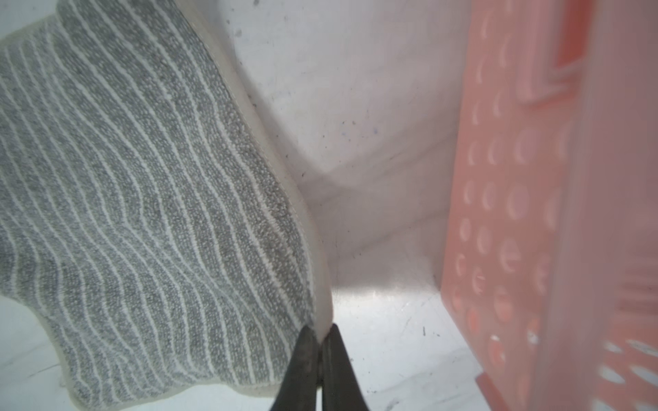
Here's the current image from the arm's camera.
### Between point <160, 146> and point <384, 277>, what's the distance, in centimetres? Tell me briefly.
distance from point <160, 146> to point <384, 277> is roughly 13.0 centimetres

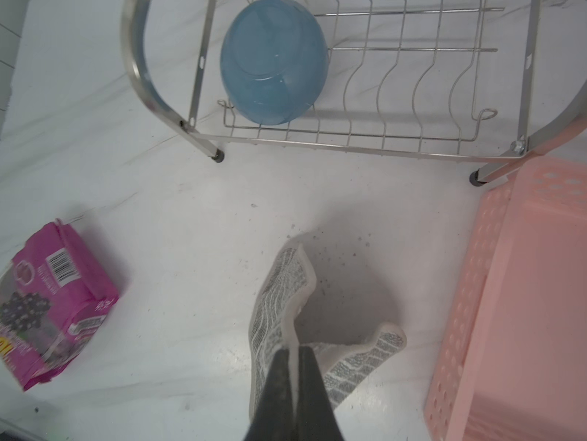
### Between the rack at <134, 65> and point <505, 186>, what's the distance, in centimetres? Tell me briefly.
distance from the rack at <134, 65> to point <505, 186> is roughly 31.2 centimetres

